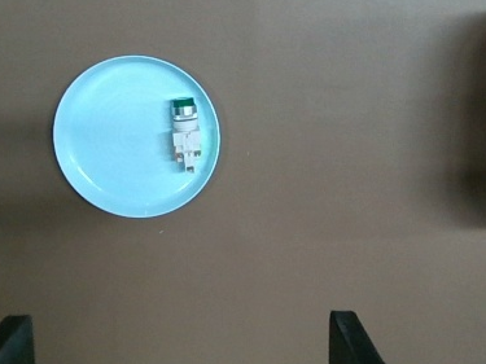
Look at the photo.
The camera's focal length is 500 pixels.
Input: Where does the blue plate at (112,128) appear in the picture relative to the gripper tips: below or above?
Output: The blue plate at (112,128) appears above the gripper tips in the picture.
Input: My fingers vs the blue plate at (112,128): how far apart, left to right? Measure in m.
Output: 0.108 meters to the left or so.
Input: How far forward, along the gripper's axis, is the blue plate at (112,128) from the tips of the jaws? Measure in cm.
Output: 41.3 centimeters ahead.
